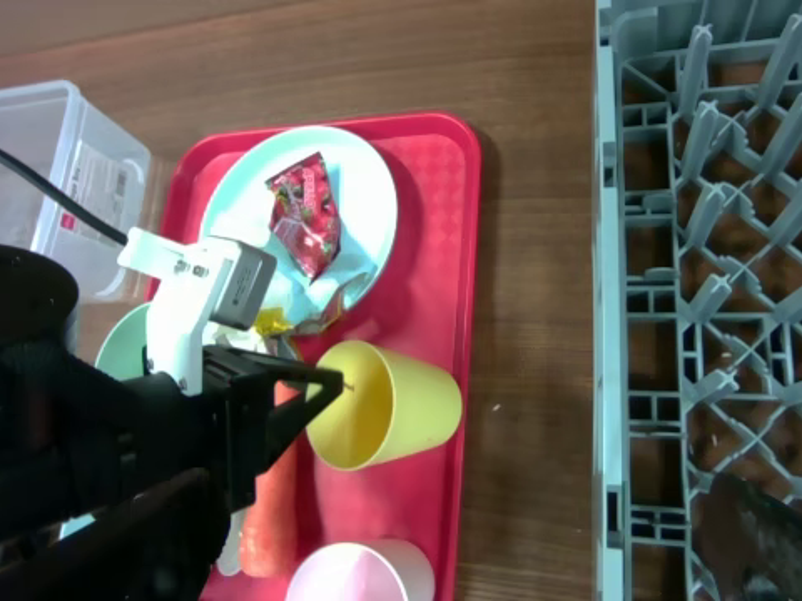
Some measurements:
Prompt: If you had to nudge the carrot into the gripper's reach, which direction, left or right, in the camera frame would you nudge it?
Response: right

Prompt: Would the carrot survive a crop that discards everything to the right of the gripper?
Response: yes

